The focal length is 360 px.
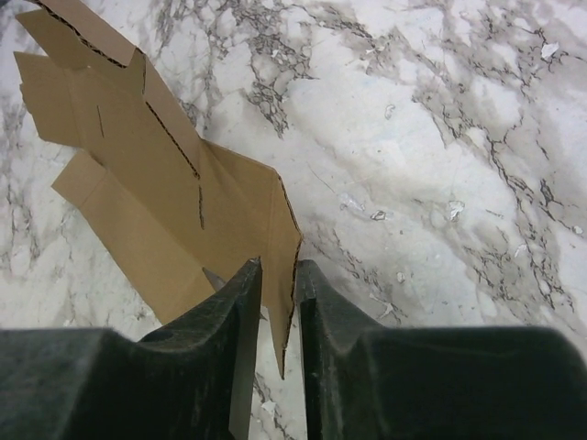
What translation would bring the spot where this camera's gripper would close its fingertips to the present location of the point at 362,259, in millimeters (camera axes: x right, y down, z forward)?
(48, 5, 74)

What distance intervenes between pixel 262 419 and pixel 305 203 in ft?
0.453

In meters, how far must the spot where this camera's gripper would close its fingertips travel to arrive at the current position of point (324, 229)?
0.095

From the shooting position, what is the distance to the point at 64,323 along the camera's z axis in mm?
295

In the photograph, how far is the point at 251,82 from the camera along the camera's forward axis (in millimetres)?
315

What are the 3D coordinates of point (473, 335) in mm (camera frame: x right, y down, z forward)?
(17, 11, 34)

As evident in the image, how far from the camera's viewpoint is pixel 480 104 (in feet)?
0.757

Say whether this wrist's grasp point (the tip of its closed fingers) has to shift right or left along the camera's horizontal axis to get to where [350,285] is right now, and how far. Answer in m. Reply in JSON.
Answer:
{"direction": "right", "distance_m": 0.041}

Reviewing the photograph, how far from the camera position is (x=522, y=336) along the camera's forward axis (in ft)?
0.112

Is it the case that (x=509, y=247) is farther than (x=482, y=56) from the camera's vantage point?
No

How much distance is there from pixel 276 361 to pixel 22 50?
586mm

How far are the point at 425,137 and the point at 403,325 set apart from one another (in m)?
0.121

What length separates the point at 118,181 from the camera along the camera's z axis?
0.990ft

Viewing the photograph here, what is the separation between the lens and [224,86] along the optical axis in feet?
1.071

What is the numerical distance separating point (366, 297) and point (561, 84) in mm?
175

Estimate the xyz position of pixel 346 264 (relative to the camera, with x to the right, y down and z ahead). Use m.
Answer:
(0.032, 0.027, 0.226)

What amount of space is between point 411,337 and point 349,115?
0.249m

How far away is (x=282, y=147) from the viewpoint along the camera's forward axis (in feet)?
0.908

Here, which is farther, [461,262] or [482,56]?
[482,56]

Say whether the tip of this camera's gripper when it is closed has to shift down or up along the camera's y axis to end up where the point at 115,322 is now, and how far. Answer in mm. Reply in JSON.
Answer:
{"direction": "down", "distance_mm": 59}

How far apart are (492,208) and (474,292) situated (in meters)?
0.050

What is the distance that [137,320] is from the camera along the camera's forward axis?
0.269m

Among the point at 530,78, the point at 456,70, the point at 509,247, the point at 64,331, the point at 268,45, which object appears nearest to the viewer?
the point at 64,331

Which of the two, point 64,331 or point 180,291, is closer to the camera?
point 64,331

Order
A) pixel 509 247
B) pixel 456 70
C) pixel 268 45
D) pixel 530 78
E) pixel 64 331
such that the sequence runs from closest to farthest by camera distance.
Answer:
pixel 64 331, pixel 509 247, pixel 530 78, pixel 456 70, pixel 268 45

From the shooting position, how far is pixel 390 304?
207 mm

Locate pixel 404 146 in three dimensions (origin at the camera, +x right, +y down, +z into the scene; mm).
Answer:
(73, -50, 239)
